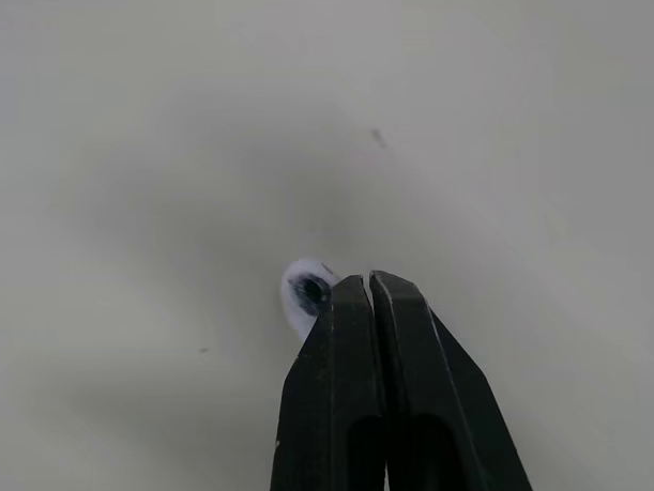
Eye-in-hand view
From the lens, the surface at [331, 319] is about 72 mm away.
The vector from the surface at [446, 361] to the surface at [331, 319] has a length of 20 mm.
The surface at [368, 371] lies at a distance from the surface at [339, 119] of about 76 mm.
